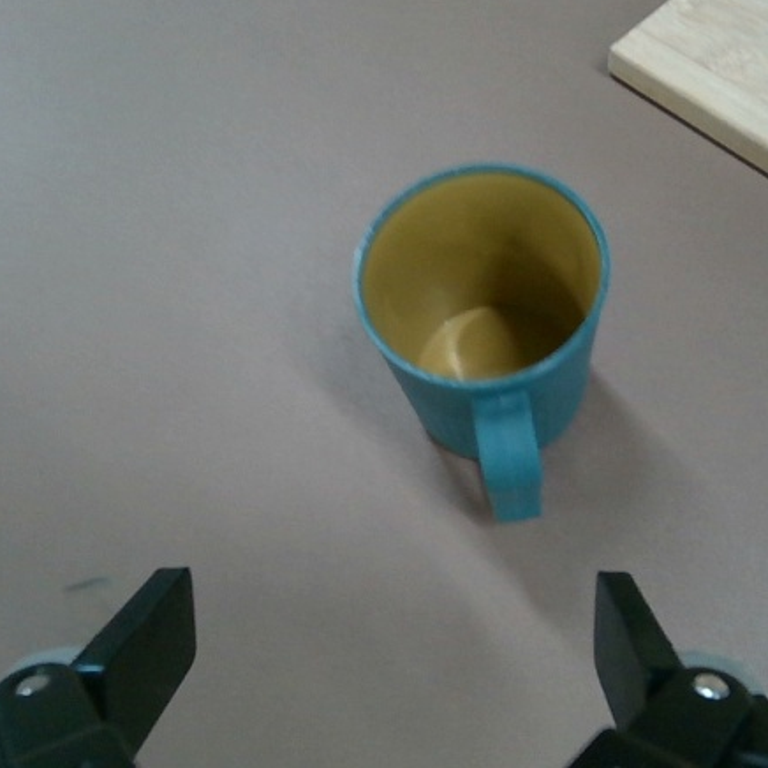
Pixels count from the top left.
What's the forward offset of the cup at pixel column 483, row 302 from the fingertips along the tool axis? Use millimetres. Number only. 157
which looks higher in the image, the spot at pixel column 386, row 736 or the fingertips the fingertips
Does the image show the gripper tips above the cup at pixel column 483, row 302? no
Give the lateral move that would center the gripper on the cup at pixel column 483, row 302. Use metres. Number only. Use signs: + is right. 0.031
